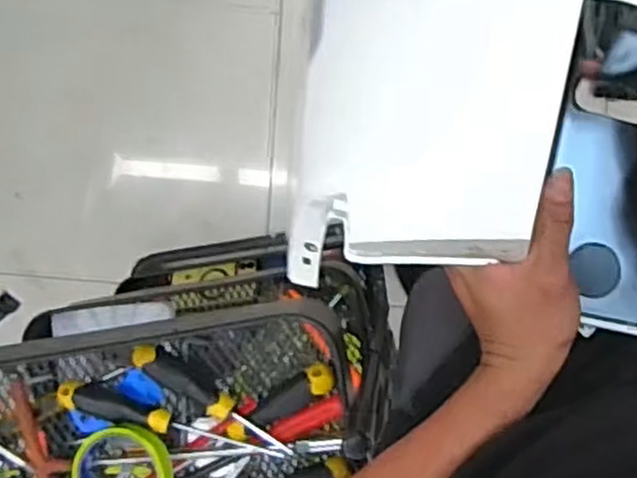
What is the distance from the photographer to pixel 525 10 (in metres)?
0.548

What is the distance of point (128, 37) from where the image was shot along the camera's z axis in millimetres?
1464

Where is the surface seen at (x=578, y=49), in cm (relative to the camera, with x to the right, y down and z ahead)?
(17.1, -12.4, 48.0)

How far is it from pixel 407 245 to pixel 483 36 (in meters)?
0.195

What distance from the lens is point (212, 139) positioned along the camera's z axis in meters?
1.504

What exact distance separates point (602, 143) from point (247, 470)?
1.515ft

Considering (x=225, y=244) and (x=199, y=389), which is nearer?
(x=199, y=389)

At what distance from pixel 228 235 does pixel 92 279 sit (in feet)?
0.915

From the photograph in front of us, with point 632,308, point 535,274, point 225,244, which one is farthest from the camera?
point 225,244

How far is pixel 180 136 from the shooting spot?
1.503m

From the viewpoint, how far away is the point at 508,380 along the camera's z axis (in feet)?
1.410

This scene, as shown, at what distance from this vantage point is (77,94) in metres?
1.468

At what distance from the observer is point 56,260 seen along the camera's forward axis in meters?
1.513

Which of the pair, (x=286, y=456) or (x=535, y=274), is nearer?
(x=535, y=274)

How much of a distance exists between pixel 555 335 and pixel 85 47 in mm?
1247

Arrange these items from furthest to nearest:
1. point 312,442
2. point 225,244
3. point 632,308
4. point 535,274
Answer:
point 225,244 > point 312,442 > point 632,308 > point 535,274

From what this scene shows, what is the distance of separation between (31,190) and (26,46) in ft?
0.866

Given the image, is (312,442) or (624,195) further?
(312,442)

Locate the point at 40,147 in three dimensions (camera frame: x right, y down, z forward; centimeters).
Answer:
(-51.5, -16.9, 147.6)

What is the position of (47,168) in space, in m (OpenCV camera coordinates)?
(-0.507, -0.132, 1.486)

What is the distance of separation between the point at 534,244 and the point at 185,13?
3.885 feet

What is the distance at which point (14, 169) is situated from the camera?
4.816 ft

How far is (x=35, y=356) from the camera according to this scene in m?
0.752
